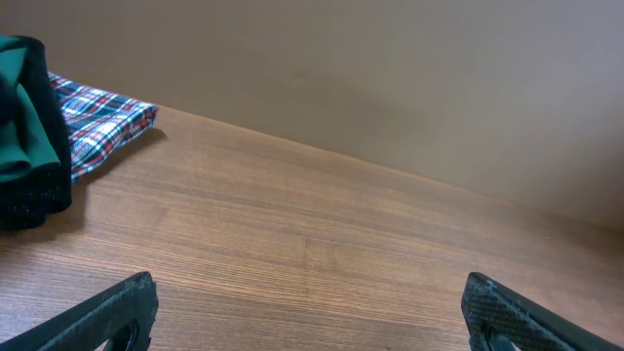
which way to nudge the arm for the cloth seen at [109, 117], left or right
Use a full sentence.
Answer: Relative to the end effector, the cloth seen at [109, 117] falls on the left.
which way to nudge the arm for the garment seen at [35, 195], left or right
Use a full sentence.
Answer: Relative to the end effector, the garment seen at [35, 195] falls on the left.
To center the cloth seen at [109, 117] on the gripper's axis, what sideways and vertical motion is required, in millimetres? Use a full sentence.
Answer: It's 261 millimetres left and 37 millimetres down in the gripper's frame.
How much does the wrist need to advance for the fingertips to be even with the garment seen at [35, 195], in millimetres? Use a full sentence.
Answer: The garment seen at [35, 195] lies ahead of the gripper tips, along the gripper axis, by 156 millimetres.
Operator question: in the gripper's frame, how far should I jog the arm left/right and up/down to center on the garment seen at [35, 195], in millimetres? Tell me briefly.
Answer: It's 231 millimetres left and 57 millimetres down.
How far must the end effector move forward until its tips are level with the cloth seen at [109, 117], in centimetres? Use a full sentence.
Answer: Projected onto the approach axis, the distance from the fingertips to the cloth seen at [109, 117] comes to 32.5 centimetres.
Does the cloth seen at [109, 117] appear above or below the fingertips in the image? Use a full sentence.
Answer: The cloth seen at [109, 117] appears above the fingertips in the image.
